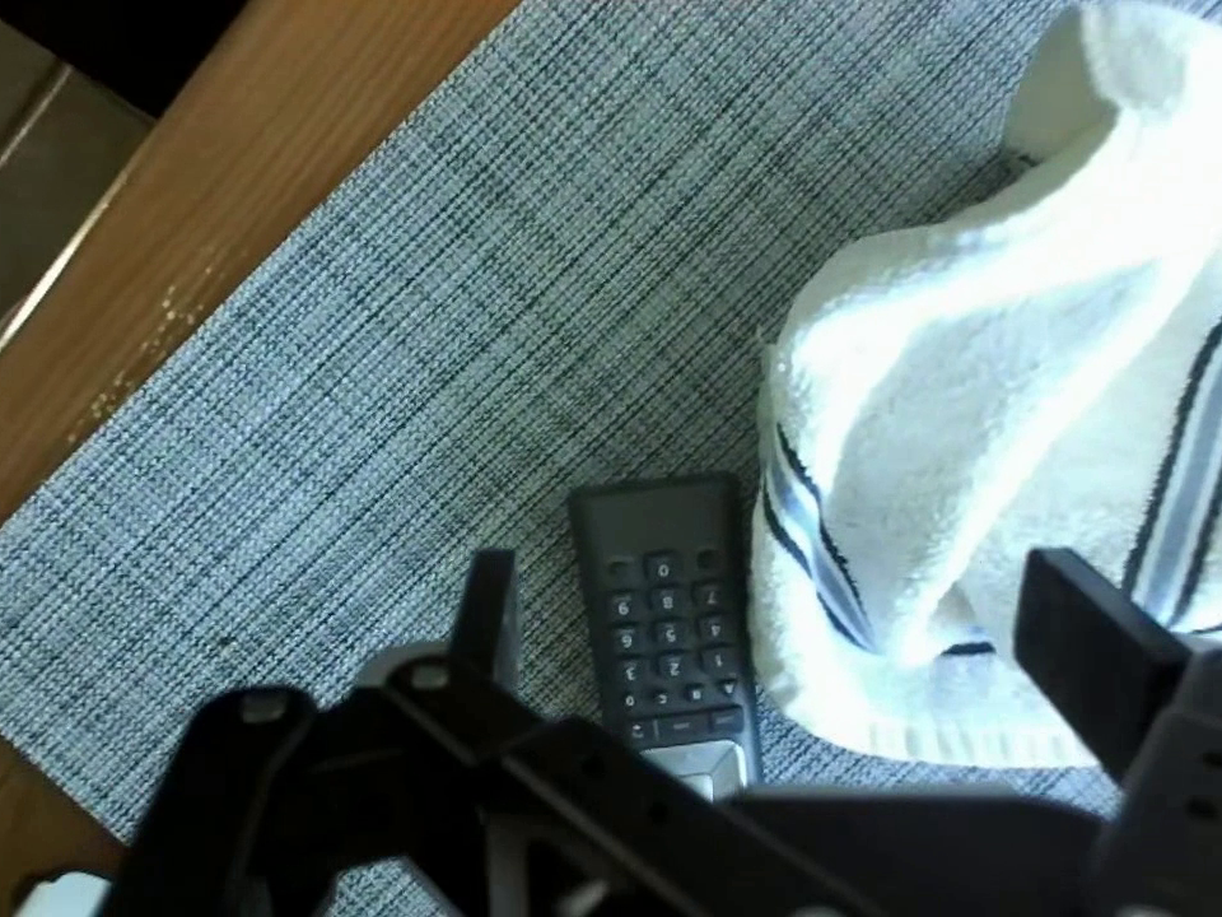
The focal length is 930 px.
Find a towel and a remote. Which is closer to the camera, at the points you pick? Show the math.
Towel: pixel (1053, 386), depth ≈ 23.3 cm
Remote: pixel (657, 526), depth ≈ 27.5 cm
Compare the depths: 23.3 < 27.5
Closer to the camera: towel
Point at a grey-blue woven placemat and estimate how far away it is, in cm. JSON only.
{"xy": [481, 348], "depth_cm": 29.3}
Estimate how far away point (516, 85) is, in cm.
28.5
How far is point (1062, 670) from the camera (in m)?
0.15
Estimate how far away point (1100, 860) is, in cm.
7.6
